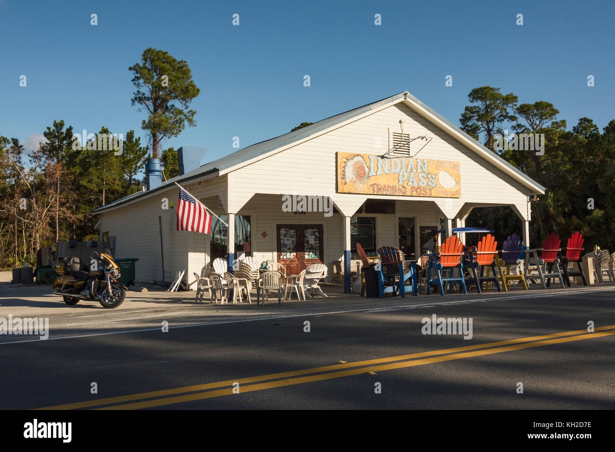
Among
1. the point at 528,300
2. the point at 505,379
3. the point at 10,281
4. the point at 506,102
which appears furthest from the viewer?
the point at 506,102

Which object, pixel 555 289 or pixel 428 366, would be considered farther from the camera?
pixel 555 289

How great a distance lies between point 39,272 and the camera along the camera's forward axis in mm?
22047

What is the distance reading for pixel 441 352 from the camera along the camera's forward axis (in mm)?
6418

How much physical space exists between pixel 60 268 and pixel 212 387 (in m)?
9.54

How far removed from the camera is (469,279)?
44.6 ft

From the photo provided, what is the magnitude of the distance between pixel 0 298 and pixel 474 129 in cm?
3757

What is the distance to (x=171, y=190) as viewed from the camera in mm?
17703

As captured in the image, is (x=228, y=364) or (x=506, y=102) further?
(x=506, y=102)

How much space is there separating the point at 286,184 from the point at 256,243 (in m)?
4.48

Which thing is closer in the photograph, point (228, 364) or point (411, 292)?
point (228, 364)

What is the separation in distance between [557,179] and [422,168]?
758 inches

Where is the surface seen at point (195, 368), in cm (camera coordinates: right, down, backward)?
(-123, 157, -580)

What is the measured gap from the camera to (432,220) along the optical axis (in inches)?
904

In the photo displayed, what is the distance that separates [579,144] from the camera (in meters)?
32.1

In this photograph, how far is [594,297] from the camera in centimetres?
1186

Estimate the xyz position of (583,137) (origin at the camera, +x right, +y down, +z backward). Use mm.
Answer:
(19695, -6357, -37656)

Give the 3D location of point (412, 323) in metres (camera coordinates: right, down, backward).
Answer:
(1.75, 1.62, -8.76)

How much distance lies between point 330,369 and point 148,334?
3.97 m

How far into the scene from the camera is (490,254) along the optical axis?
45.9 feet

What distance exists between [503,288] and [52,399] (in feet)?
40.4

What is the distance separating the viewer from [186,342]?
7.59 meters
